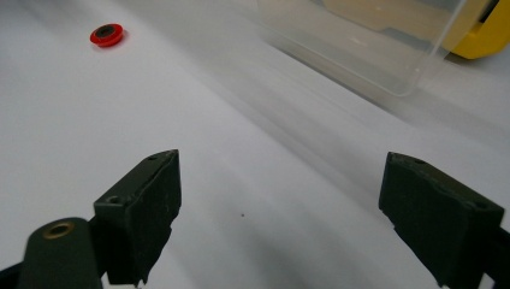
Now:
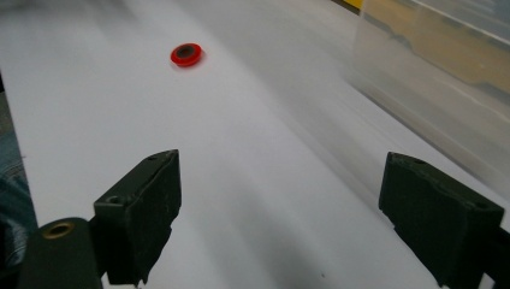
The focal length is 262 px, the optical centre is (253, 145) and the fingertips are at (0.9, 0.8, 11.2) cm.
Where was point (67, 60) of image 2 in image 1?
out of view
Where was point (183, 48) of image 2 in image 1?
[103, 28]
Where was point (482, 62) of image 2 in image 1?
[378, 4]
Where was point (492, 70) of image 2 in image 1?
[389, 11]
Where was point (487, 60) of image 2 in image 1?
[382, 3]
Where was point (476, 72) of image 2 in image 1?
[377, 17]
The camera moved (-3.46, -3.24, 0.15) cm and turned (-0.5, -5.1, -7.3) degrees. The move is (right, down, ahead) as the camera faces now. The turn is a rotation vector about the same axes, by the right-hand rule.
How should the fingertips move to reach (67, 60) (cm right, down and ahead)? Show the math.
In image 1: out of view, so can't triangulate
Estimated depth ~ 26.2 cm
Right of the camera ~ -18.8 cm
Down from the camera ~ -8.5 cm
From the fingertips = (right, down, depth) - fingertips = (-18.8, -8.5, 26.2) - (0.9, 0.8, 11.2) = (-19.7, -9.3, 15.0) cm
Would closing now pinch that exact spot? no
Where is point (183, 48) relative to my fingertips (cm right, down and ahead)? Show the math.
In image 1: (103, 28)
Lens distortion: small
Without the rotation = (103, 28) rotated by (0.5, 5.1, 7.3) degrees = (147, 14)
Disparity in x = 147 - 183 = -36 px
Pixels from centre = 147 - 253 = -106 px
Depth = (focal length * move right - pixels from centre * move ahead) / disparity = (262 * (-3.46) - (-106) * 0.15) / (-36) = (-906.52 - (-15.9)) / (-36) = -890.62 / (-36) = 24.7 cm
Right of the camera = (x - centre x) * depth / focal length = (183 - 253) * 24.7 / 262 = -6.6 cm
Down from the camera = (y - centre y) * depth / focal length = (48 - 145) * 24.7 / 262 = -9.1 cm
From the fingertips = (right, down, depth) - fingertips = (-6.6, -9.1, 24.7) - (0.9, 0.8, 11.2) = (-7.5, -9.9, 13.5) cm
Would closing now pinch that exact spot? no
